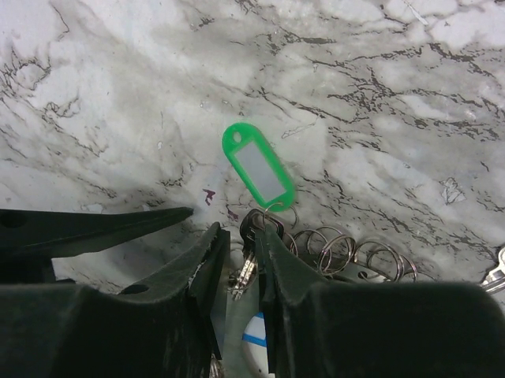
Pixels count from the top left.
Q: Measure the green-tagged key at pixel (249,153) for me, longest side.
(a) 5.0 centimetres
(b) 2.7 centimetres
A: a
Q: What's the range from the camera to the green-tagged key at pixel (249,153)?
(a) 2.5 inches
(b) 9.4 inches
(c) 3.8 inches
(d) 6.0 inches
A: d
